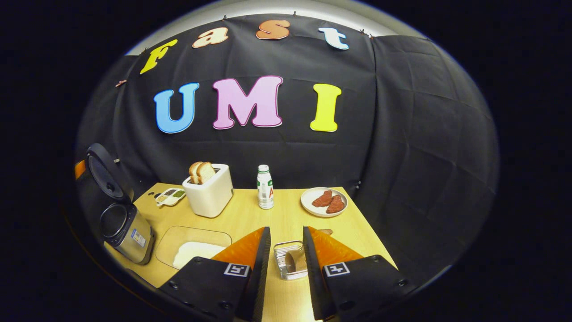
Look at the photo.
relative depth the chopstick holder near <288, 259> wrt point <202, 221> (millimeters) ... -184
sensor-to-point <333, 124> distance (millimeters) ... 769
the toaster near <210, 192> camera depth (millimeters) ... 446
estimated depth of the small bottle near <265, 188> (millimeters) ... 535
